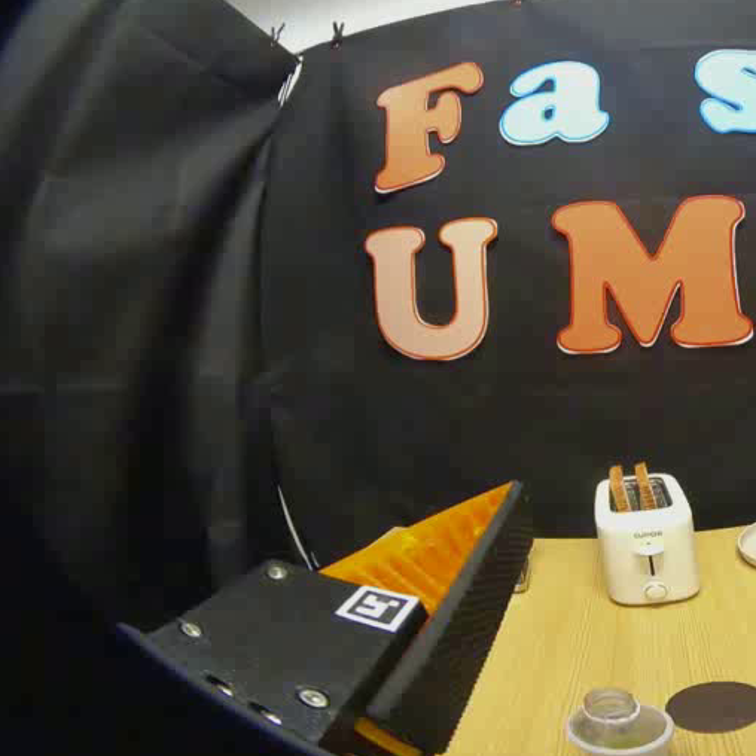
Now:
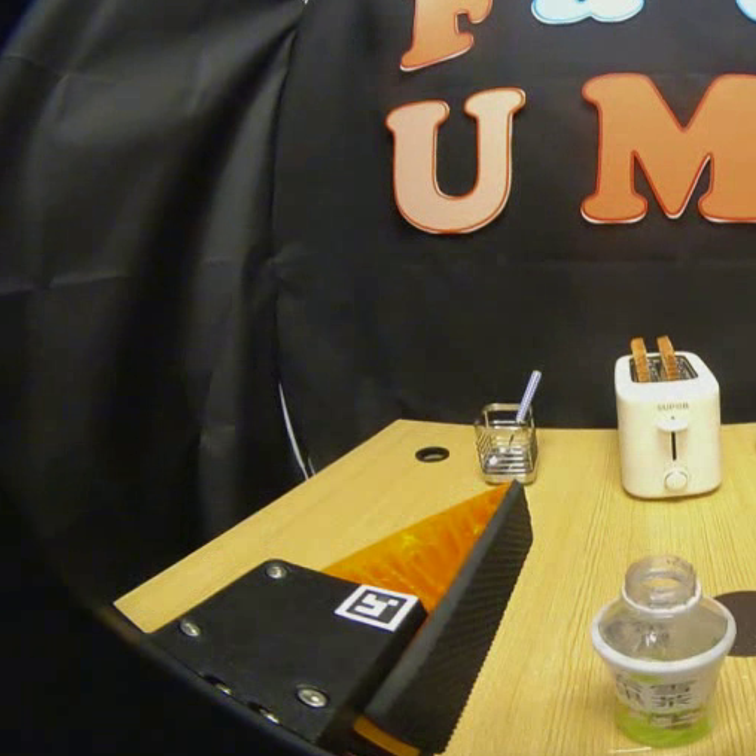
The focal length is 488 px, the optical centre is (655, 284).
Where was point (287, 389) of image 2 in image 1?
[286, 491]
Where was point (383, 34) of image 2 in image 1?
[358, 145]
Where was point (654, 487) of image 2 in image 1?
[635, 596]
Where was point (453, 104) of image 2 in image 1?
[428, 232]
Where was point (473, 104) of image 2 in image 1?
[448, 233]
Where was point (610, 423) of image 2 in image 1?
[596, 533]
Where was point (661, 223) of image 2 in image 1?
[635, 352]
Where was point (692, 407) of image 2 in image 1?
[667, 533]
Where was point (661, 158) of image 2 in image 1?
[632, 288]
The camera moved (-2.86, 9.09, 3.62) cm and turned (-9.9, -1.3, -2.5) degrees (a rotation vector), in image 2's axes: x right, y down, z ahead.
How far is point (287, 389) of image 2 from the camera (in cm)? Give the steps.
Same point in image 1: (286, 491)
Lens distortion: too large to triangulate
Estimated depth ≈ 73.4 cm
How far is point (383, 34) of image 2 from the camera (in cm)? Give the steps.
Same point in image 1: (358, 145)
Lens distortion: too large to triangulate
Estimated depth ≈ 74.4 cm
